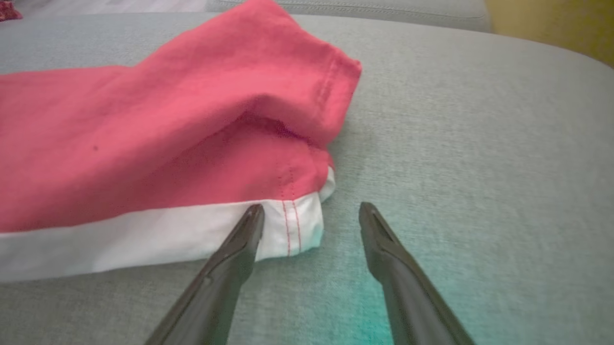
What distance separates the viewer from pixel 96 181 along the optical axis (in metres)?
0.078

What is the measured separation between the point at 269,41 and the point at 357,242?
111mm

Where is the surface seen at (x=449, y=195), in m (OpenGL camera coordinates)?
(0.081, -0.002, -0.134)

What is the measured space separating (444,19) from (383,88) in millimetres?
347

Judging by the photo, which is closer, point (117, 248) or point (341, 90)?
point (117, 248)

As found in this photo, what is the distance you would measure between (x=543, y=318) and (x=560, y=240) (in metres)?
0.047

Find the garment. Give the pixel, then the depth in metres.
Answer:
[143,144], 0.083 metres

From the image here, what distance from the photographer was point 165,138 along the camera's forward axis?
0.086 m

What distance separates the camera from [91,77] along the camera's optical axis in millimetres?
135

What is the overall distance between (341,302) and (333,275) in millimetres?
12

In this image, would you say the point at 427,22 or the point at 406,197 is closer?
the point at 406,197

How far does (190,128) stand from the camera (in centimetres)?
8.9

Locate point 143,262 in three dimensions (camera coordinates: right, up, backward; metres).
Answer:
(-0.066, -0.029, -0.094)

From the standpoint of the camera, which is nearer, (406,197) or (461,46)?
(406,197)

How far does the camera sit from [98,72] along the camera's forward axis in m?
0.139

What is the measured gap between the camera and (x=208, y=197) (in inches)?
3.93

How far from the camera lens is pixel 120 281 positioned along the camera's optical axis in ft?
0.359

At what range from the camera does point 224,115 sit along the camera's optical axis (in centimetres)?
9.3
